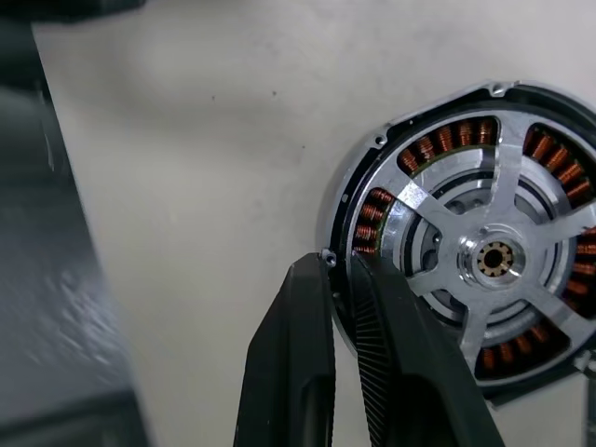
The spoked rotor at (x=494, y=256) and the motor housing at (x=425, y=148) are 3 centimeters apart.
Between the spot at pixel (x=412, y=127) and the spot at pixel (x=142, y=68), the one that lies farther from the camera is the spot at pixel (x=142, y=68).
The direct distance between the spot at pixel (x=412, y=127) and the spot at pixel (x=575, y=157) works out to 4 centimeters.
